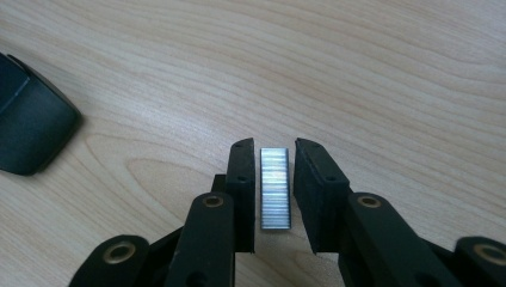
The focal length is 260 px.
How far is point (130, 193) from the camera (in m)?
0.123
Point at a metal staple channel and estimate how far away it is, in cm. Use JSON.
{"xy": [276, 220], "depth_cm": 10.2}
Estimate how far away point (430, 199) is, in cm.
11.5
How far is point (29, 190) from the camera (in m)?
0.127
